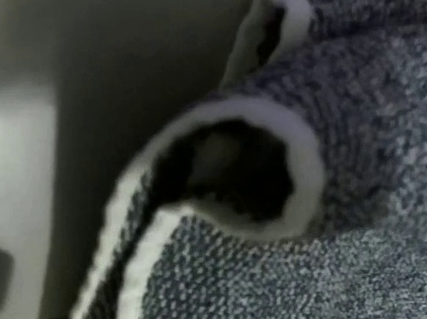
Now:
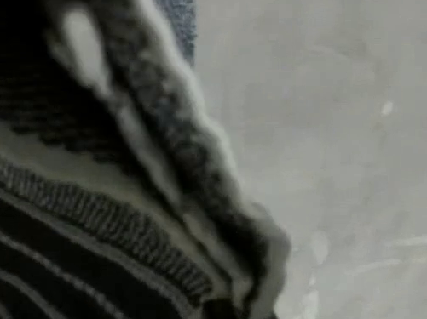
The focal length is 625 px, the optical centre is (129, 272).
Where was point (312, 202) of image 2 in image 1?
out of view
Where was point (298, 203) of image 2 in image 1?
out of view
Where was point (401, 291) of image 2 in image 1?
out of view
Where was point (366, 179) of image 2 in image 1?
out of view
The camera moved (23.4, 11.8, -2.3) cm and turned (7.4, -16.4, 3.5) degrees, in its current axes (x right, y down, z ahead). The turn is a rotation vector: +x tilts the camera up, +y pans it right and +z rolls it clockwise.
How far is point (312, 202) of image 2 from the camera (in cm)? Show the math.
In image 1: out of view, so can't triangulate
Estimated depth ≈ 37.4 cm
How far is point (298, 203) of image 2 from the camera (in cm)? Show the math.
In image 1: out of view, so can't triangulate
Estimated depth ≈ 37.0 cm
